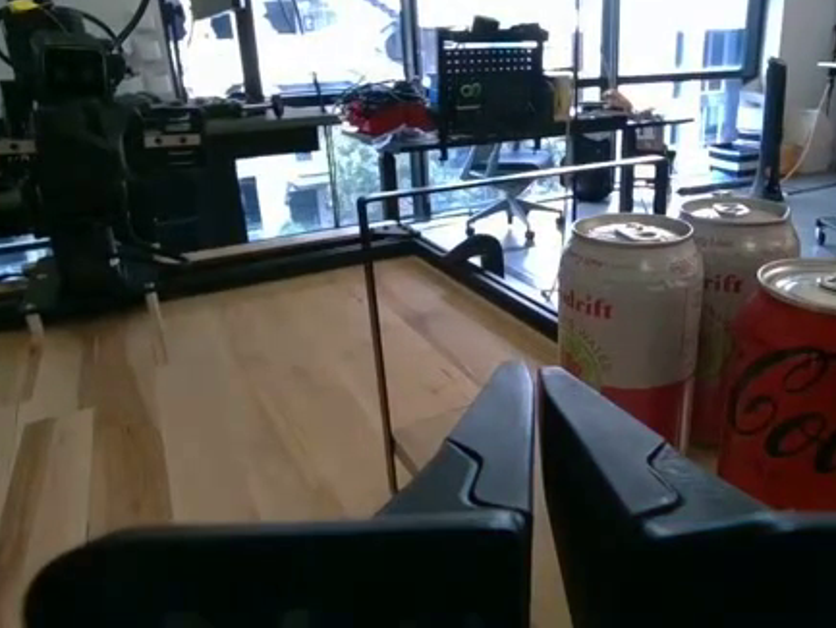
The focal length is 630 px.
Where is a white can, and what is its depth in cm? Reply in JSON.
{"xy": [628, 271], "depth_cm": 26.2}
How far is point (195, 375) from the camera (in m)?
0.524
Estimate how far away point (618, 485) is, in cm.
6.4
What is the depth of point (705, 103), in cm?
518.9
